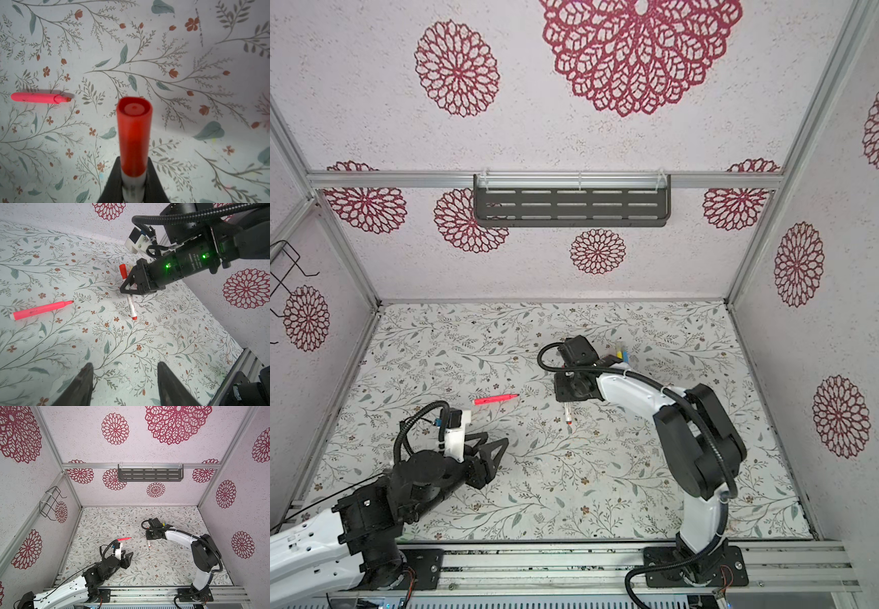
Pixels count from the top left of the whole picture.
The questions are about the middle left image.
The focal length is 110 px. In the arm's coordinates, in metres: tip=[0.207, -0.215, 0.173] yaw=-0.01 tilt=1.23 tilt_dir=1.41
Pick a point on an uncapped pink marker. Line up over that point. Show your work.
Uncapped pink marker: pixel (41, 310)
Spot straight below the gripper: (88, 393)
Error right in the image ≈ -0.131 m
Error up in the image ≈ 0.136 m
Image right, in the arm's axes = (cos(yaw), sin(yaw)) = (cos(-0.01), sin(-0.01)) = (1.000, -0.010)
Image up, in the arm's axes = (-sin(yaw), cos(yaw)) = (0.010, 1.000)
Move = error right · image right + error up · image up = -0.131 · (1.000, -0.010) + 0.136 · (0.010, 1.000) = (-0.130, 0.137) m
New position = tip + move = (0.207, -0.215) + (-0.130, 0.137) = (0.077, -0.078) m
Length of the move = √((-0.130)² + 0.137²) = 0.189 m
Lined up before moving (within 0.02 m)? 0.189 ≥ 0.02, so no
